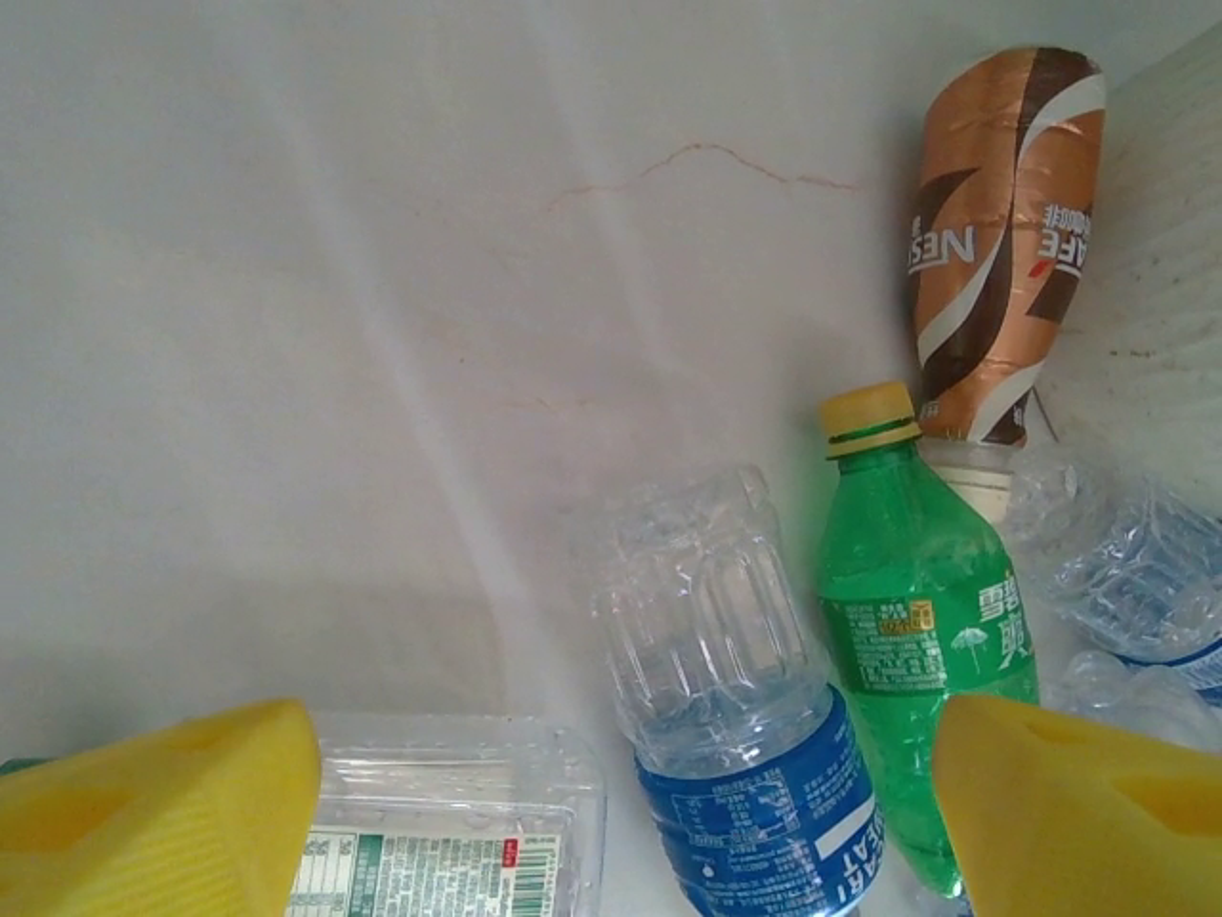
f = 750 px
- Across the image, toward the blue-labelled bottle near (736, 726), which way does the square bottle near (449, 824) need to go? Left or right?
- right
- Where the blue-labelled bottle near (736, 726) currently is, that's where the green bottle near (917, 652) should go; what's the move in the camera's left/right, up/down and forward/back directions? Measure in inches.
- left by 2.3 inches, then down by 0.5 inches, then back by 1.1 inches
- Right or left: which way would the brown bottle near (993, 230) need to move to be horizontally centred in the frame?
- left
